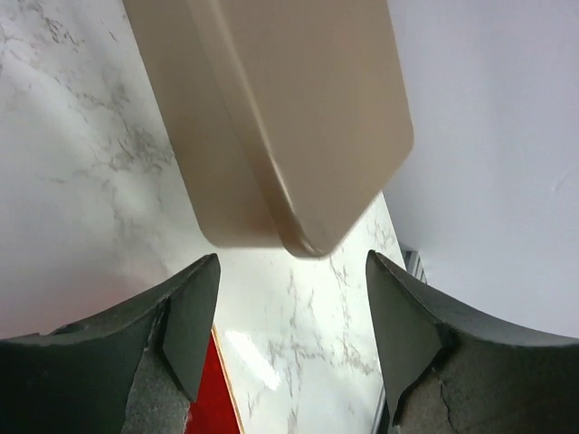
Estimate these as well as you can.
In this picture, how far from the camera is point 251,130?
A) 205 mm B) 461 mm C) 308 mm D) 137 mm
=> D)
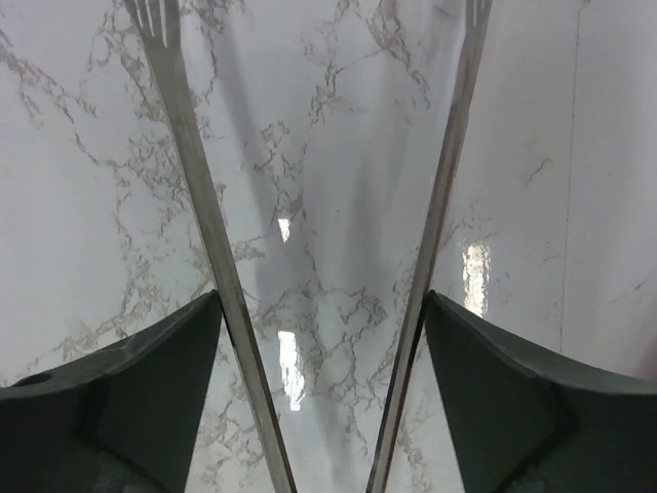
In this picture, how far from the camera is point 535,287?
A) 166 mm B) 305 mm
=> A)
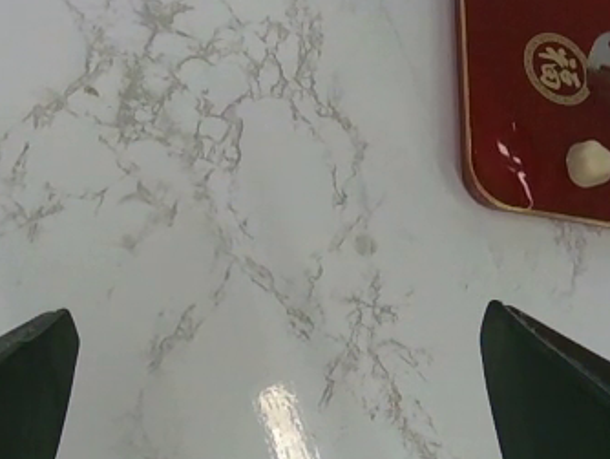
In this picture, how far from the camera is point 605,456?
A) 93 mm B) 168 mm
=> A)
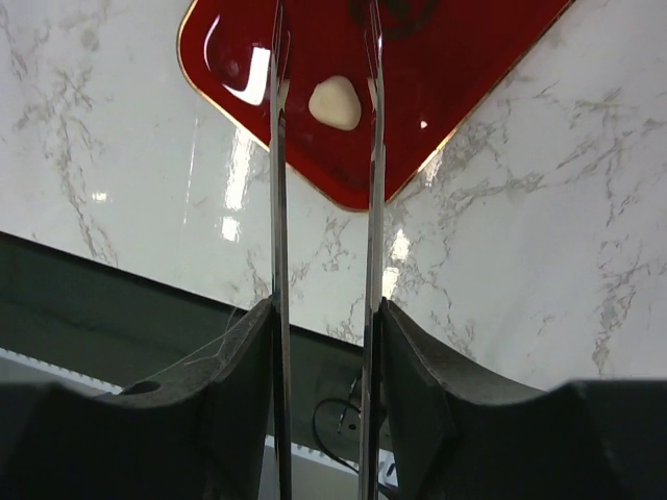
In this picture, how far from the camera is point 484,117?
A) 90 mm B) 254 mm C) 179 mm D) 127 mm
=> B)
